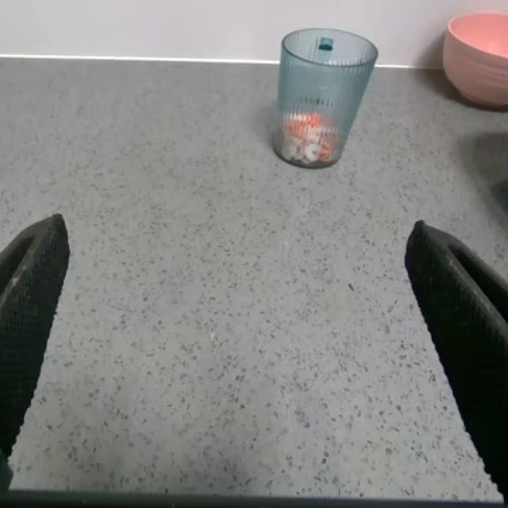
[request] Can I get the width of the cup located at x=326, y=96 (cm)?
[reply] 7.6 centimeters.
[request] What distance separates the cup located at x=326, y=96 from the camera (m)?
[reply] 0.408 meters.
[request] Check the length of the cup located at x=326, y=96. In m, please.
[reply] 0.138 meters.
